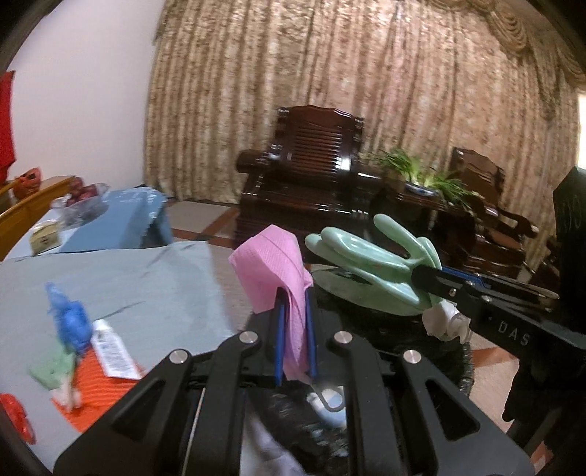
<question>Give me the range from the camera to the spot at pixel (464, 179). No need to be exact. Use a full sentence.</question>
<answer>The camera is separated from the spot at pixel (464, 179) by 159 centimeters.</answer>
<question>what is distance of the spot at pixel (264, 107) to the camera
No need to be exact. Use a full sentence.</question>
<answer>The image puts the spot at pixel (264, 107) at a depth of 176 centimeters.</answer>
<question>Let me check the distance from the spot at pixel (291, 93) to the spot at pixel (151, 164). No need to be exact. Use a full sentence.</question>
<answer>distance from the spot at pixel (291, 93) to the spot at pixel (151, 164) is roughly 171 centimeters</answer>
<question>What's the range from the camera to the spot at pixel (221, 170)? No need to be exact. Use a full sentence.</question>
<answer>The distance between the lens and the spot at pixel (221, 170) is 208 centimeters.</answer>
<question>please estimate depth for the spot at pixel (227, 361)
No need to be exact. Use a full sentence.</question>
<answer>The distance from the camera to the spot at pixel (227, 361) is 6 centimeters.</answer>
<question>With the spot at pixel (291, 93) as zero, what's the depth of the spot at pixel (151, 164)? No need to be exact. Use a full sentence.</question>
<answer>Along the optical axis, the spot at pixel (151, 164) is offset behind the spot at pixel (291, 93) by 43 centimeters.</answer>
<question>What is the depth value of the spot at pixel (460, 251)? No need to be exact. Use a full sentence.</question>
<answer>From the viewpoint of this photo, the spot at pixel (460, 251) is 139 centimeters away.</answer>
